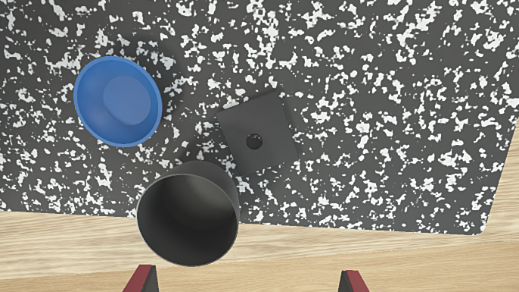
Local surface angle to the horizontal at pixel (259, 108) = 0°
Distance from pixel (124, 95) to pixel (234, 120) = 13.6 centimetres
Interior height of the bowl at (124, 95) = 2.5 centimetres
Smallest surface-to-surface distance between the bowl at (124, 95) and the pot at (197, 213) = 4.3 centimetres
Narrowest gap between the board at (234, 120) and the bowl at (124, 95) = 6.2 centimetres
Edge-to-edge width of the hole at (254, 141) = 2.1 centimetres
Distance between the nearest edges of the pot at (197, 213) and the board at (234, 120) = 1.1 centimetres
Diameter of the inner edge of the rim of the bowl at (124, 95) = 9.4 centimetres
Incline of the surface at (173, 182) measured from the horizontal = 0°
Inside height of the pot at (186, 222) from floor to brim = 7.3 centimetres
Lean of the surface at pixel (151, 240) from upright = 2°
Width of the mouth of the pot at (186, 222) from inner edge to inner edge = 11.4 centimetres
